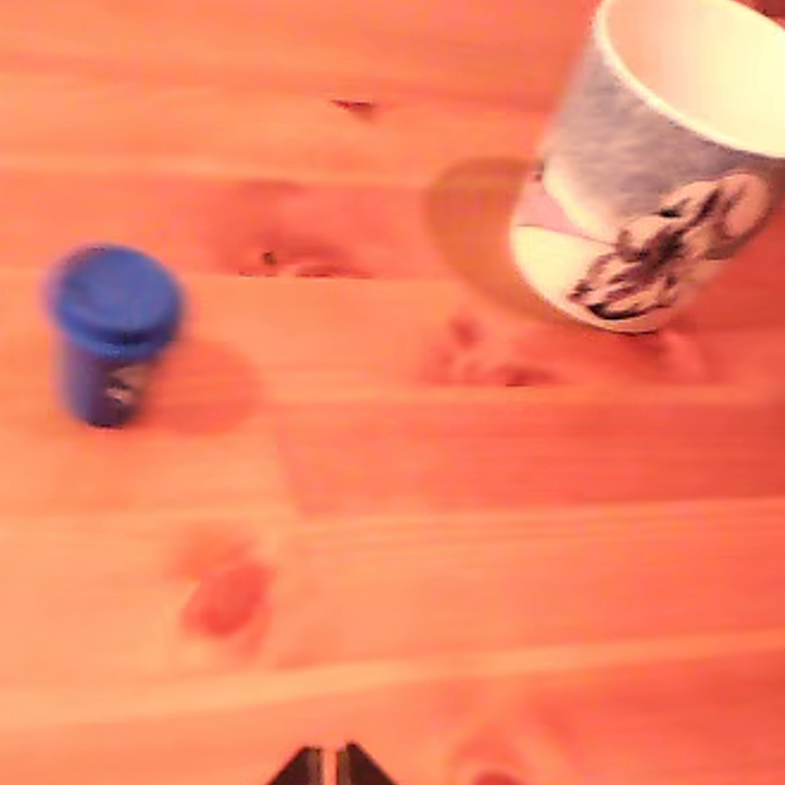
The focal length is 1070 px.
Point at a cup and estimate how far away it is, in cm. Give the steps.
Location: (619, 223)
Endpoints: (570, 78), (750, 239)
Apparent span = √((750 - 570)² + (239 - 78)²) = 241 px
True span ≈ 7.5 cm
Distance = focal length × true span / apparent span = 1070 × 7.5 / 241 = 33.3 cm
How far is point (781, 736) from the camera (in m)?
0.30
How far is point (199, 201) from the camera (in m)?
0.36
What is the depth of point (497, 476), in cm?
32.7
